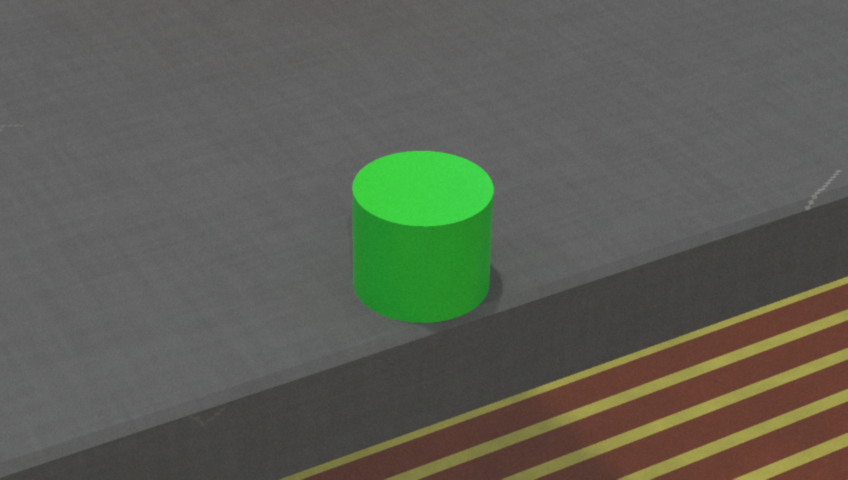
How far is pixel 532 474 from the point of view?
1553mm

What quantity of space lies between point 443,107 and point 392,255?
97mm

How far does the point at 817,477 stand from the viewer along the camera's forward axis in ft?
5.103

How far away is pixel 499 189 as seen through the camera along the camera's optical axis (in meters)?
0.425

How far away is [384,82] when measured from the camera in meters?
0.469

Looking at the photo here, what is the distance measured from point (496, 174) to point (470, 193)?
2.21 inches

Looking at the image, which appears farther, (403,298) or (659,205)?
(659,205)

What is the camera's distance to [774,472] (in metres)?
1.560

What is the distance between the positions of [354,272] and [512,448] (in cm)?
121.5

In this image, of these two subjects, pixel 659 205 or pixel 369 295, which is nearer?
pixel 369 295

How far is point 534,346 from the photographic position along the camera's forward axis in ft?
1.304

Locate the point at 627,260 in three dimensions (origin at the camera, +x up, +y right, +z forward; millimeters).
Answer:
(-5, 47, 401)

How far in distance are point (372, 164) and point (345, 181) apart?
0.140 ft

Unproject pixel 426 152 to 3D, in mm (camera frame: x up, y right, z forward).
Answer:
(20, 1, 389)

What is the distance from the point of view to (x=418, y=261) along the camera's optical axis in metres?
0.369

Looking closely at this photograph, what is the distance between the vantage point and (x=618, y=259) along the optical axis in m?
0.400

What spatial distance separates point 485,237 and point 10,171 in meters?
0.128

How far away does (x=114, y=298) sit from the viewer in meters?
0.384

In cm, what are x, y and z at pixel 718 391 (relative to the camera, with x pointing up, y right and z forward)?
(-14.6, 28.3, 165.6)

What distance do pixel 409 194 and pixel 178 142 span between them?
91 mm
